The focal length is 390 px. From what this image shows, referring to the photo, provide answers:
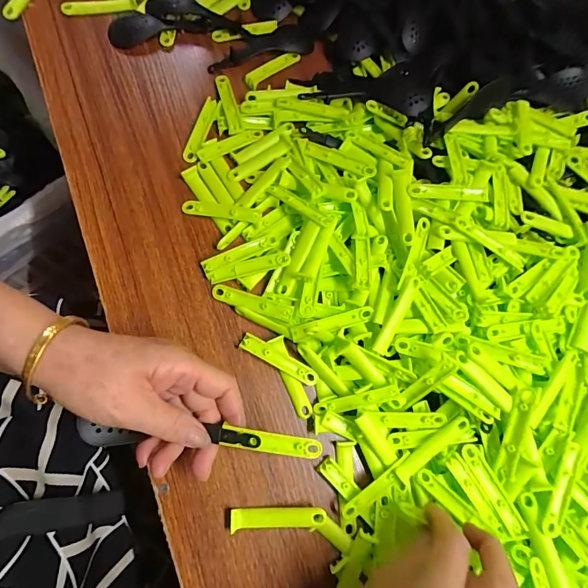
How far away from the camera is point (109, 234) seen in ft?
1.162

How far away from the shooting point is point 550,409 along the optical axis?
13.04 inches

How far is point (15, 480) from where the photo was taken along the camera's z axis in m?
0.309

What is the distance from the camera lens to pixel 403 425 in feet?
1.104

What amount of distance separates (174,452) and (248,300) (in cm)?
13.7

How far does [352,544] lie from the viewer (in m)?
0.318

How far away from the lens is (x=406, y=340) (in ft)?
1.107

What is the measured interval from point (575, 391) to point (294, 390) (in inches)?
9.47

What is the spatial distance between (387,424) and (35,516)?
0.292 metres

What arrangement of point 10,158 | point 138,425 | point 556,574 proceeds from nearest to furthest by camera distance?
point 138,425 < point 556,574 < point 10,158

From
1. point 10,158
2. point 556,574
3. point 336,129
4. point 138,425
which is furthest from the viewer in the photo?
point 10,158

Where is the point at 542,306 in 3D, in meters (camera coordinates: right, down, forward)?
(0.213, 0.011, 0.332)

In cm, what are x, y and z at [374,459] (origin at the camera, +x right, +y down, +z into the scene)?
(7.0, 14.4, 33.6)

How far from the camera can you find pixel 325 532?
319 mm

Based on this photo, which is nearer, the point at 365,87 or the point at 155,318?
the point at 155,318

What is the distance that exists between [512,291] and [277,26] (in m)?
0.388

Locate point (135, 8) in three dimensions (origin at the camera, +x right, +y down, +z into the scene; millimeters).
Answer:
(-173, -312, 421)

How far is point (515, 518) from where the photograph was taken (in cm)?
31.5

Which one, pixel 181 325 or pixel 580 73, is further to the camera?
pixel 580 73

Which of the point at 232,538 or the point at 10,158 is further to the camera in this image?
the point at 10,158

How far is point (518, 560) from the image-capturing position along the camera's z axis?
31.2 centimetres

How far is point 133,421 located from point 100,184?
23.6 centimetres
